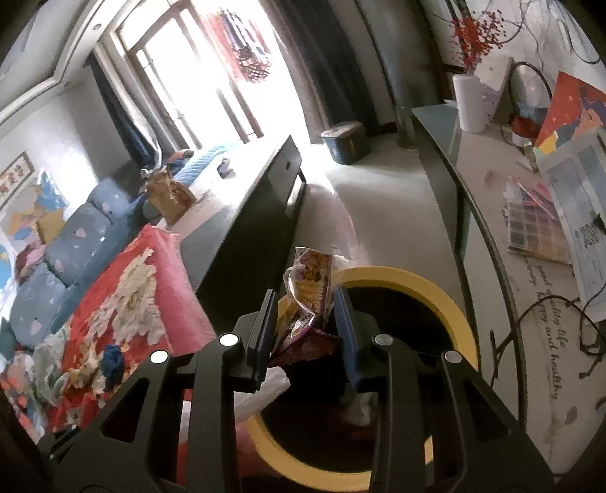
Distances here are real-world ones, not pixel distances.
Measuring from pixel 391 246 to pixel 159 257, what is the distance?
34.31 inches

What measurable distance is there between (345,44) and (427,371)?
6.329 ft

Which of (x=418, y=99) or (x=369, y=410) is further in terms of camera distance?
(x=418, y=99)

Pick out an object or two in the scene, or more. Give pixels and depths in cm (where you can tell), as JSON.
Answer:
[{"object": "glass desk", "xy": [488, 212]}, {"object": "color-swatch card", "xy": [535, 231]}, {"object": "bright window", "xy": [197, 79]}, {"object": "blue sofa", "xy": [64, 258]}, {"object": "crumpled snack wrapper", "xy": [311, 292], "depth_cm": 12.4}]

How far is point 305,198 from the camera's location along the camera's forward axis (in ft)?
5.02

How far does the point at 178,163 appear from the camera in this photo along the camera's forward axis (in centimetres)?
202.8

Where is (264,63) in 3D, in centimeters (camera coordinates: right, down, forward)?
(-44.9, -204.3, 209.3)

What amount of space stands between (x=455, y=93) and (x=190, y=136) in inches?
107.52

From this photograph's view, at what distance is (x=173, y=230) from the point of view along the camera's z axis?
3.068ft

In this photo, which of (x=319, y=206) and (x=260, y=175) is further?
(x=319, y=206)

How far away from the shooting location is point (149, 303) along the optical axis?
12.39 inches

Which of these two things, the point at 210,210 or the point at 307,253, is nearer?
the point at 307,253

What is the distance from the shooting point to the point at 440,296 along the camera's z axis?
0.731 feet

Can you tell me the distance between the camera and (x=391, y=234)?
101.2 cm

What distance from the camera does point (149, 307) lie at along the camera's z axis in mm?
308

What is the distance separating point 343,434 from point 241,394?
0.28 meters

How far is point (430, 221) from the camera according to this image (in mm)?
963

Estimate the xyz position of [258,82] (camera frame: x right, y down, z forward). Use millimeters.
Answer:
(-551, -1916, 2324)
